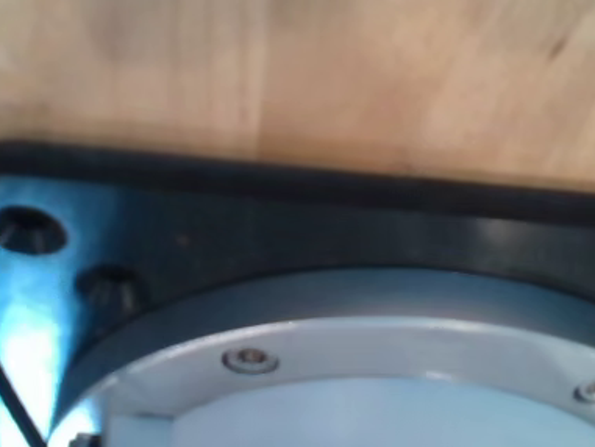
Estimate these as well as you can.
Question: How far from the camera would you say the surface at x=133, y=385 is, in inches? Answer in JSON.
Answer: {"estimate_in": 6}

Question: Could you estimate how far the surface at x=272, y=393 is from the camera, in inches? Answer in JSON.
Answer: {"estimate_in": 6}

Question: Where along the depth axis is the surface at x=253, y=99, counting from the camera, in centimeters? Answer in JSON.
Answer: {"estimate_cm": 12}

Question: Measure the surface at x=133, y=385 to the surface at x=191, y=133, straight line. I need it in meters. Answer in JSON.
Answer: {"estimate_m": 0.04}

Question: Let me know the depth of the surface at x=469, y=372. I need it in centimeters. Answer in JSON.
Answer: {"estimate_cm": 14}

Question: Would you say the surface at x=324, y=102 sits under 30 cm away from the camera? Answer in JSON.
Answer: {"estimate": true}

